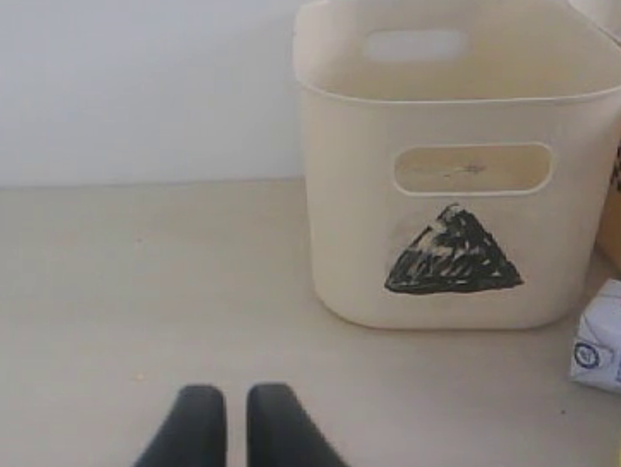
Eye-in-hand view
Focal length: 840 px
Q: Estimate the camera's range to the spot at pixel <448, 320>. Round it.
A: Somewhere near 0.47 m.
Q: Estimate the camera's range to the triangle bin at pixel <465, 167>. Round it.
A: Somewhere near 0.50 m.
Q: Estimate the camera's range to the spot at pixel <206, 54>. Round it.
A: Somewhere near 0.63 m.
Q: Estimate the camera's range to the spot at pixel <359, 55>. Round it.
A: Somewhere near 0.64 m.
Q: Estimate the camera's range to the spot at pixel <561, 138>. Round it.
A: Somewhere near 0.42 m.
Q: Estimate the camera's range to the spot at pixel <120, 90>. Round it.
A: Somewhere near 0.64 m.
